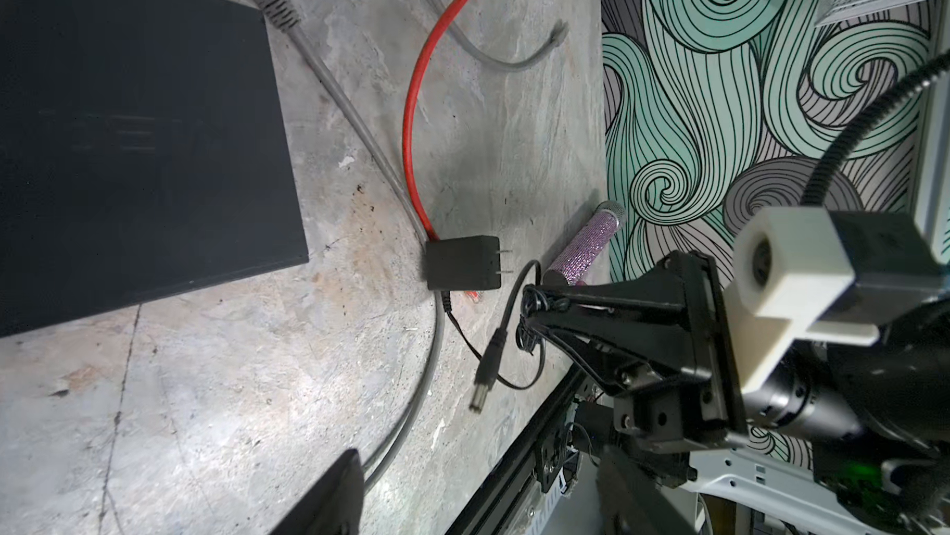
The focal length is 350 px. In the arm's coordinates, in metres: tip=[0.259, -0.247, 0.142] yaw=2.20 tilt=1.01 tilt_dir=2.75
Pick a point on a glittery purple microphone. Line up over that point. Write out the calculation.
Glittery purple microphone: pixel (589, 248)
Spot straight below the gripper: (257, 371)
Gap right in the picture ≈ 0.376 m
Gap up in the picture ≈ 0.063 m
Picture right, in the arm's axes = (cos(yaw), sin(yaw)) = (cos(2.20), sin(2.20)) = (-0.589, 0.808)
Picture up, in the arm's axes = (-sin(yaw), cos(yaw)) = (-0.808, -0.589)
Move = gap right * picture right + gap up * picture up = 0.376 * (-0.589, 0.808) + 0.063 * (-0.808, -0.589) = (-0.272, 0.267) m
Goal = tip + move = (0.259, -0.247) + (-0.272, 0.267) = (-0.013, 0.020) m
Distance to move = sqrt((-0.272)^2 + 0.267^2) = 0.381 m
Lined up before moving (within 0.02 m)? 0.381 >= 0.02, so no
